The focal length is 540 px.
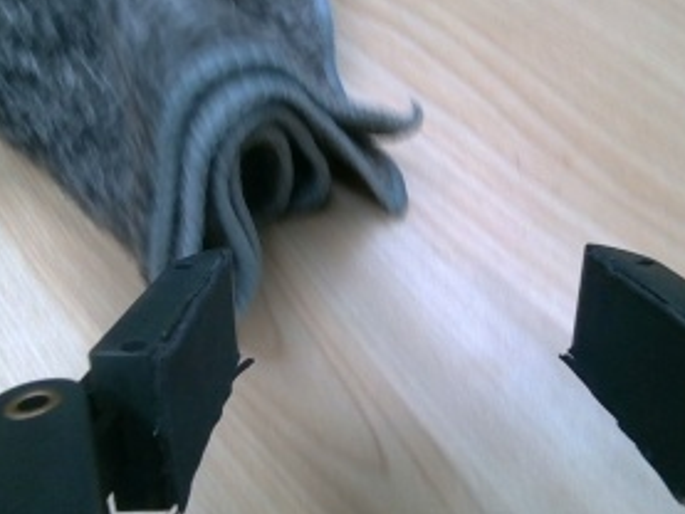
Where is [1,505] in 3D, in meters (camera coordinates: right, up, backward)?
(-0.031, -0.022, -0.049)

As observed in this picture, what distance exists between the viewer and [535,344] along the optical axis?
15.1cm

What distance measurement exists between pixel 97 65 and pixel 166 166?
7.3 cm

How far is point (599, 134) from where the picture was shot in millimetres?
188

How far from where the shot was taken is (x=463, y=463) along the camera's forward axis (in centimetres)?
13.6

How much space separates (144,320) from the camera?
73mm

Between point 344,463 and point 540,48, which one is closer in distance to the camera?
point 344,463

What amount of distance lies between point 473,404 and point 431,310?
2.8 cm

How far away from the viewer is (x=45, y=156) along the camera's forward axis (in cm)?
16.4

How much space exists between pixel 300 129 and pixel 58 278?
8.1cm

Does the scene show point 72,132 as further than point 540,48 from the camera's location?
No

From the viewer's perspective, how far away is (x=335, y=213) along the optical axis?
0.167 metres

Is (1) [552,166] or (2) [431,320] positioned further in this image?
(1) [552,166]

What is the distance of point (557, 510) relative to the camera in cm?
13.2

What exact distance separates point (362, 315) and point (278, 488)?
49 millimetres

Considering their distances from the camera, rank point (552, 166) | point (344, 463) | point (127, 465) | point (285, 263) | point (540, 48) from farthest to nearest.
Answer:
1. point (540, 48)
2. point (552, 166)
3. point (285, 263)
4. point (344, 463)
5. point (127, 465)

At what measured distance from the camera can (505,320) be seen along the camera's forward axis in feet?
0.506

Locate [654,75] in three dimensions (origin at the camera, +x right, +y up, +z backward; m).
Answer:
(0.123, 0.072, -0.204)

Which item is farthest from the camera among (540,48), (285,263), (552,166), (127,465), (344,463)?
(540,48)

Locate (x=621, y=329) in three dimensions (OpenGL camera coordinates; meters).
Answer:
(0.043, -0.011, -0.082)

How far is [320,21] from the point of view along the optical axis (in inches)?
7.50

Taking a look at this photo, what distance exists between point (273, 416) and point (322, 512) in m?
0.026

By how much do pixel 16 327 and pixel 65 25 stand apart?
0.093 m
